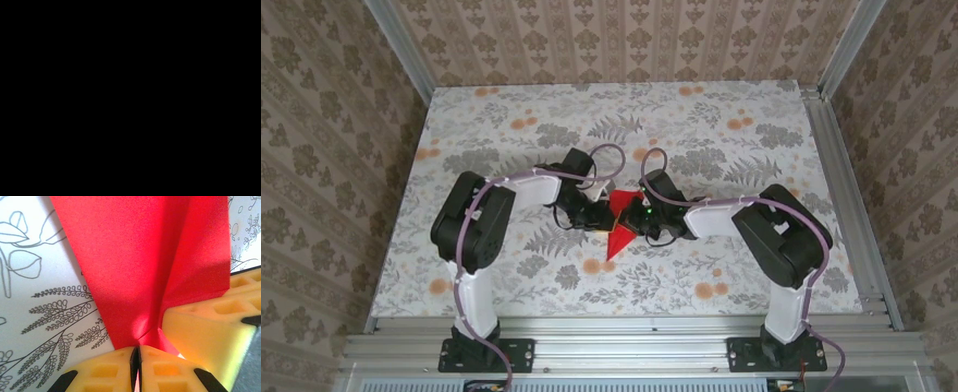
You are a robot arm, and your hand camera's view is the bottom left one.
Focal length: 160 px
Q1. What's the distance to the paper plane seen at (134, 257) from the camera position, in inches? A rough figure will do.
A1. around 3 inches

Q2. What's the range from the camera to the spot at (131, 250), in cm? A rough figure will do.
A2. around 7 centimeters

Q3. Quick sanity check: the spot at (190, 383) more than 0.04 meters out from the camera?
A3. yes

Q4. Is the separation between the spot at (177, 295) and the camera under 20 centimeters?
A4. yes

